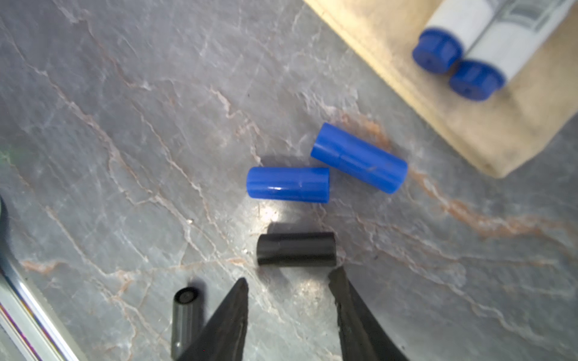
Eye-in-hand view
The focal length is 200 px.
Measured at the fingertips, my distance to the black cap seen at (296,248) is 2 centimeters.
